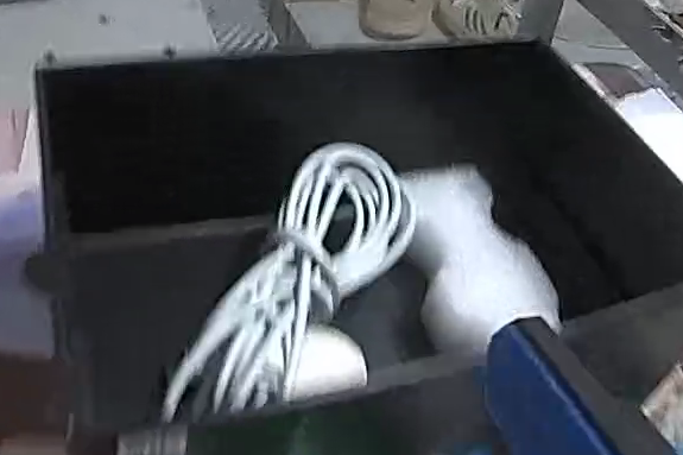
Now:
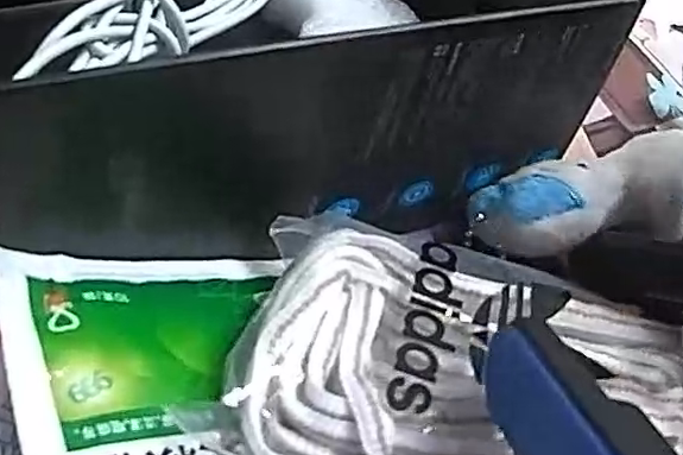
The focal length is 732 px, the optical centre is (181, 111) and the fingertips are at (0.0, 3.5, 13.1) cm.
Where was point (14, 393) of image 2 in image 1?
out of view
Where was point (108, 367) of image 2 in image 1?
out of view
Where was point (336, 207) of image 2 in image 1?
out of view
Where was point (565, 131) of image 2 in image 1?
[667, 367]
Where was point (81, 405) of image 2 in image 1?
out of view
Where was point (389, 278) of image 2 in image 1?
out of view
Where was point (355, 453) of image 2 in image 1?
out of view
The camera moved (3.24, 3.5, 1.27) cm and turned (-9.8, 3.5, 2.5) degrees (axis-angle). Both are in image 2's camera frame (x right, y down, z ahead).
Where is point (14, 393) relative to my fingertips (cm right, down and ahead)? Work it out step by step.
In image 1: out of view, so can't triangulate
Estimated depth ≈ 12.2 cm
Right of the camera ≈ -3.0 cm
Down from the camera ≈ 5.1 cm
From the fingertips = (right, down, depth) − fingertips = (-3.0, 5.1, 12.2) − (0.0, 3.5, 13.1) = (-3.0, 1.6, -0.9) cm
Would closing now pinch that exact spot? maybe
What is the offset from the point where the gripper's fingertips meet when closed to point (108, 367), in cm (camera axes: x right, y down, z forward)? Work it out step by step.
In image 1: out of view, so can't triangulate
Estimated depth ≈ 13.1 cm
Right of the camera ≈ -1.4 cm
Down from the camera ≈ 4.8 cm
From the fingertips = (right, down, depth) − fingertips = (-1.4, 4.8, 13.1) − (0.0, 3.5, 13.1) = (-1.4, 1.3, 0.0) cm
Would closing now pinch that exact spot? maybe
